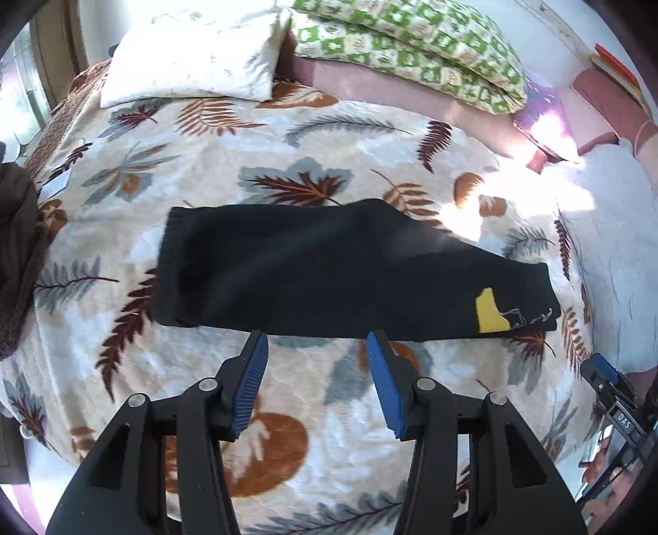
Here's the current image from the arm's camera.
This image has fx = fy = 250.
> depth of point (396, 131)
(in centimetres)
roughly 41.4 centimetres
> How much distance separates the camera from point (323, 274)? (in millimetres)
roughly 240 millimetres
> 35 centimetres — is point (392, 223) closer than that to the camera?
yes
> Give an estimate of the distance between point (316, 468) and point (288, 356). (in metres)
roughly 0.105 metres
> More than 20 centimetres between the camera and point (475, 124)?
yes
